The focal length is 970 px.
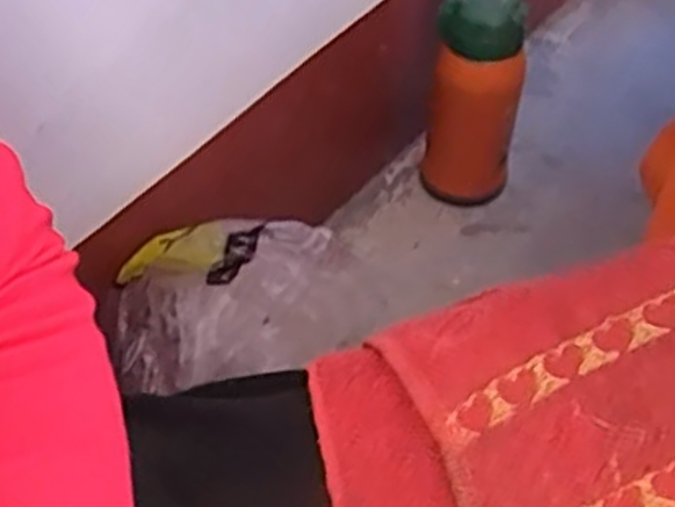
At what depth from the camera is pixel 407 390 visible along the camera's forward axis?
33.8cm

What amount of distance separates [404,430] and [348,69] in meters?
0.533

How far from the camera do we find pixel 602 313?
0.320m

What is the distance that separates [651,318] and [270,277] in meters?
0.379

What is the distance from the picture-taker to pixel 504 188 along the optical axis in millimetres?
957

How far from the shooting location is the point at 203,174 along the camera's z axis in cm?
70.6

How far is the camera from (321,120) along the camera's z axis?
0.834 metres

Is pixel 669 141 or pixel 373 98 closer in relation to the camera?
pixel 669 141

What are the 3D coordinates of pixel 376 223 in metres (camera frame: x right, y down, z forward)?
(0.036, -0.027, 0.938)

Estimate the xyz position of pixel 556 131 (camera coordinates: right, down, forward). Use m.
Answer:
(0.220, -0.120, 1.021)

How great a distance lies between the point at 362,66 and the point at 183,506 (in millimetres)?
551

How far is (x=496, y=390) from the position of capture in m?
0.322

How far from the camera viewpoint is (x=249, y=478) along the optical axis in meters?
0.356

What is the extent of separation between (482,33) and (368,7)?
0.101 metres

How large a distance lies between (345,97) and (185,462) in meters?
0.526

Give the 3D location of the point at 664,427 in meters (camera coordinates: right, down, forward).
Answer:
(0.099, 0.054, 0.298)

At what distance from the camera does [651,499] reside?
11.75 inches

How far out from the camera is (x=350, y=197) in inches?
37.69

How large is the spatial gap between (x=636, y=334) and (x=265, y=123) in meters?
0.475
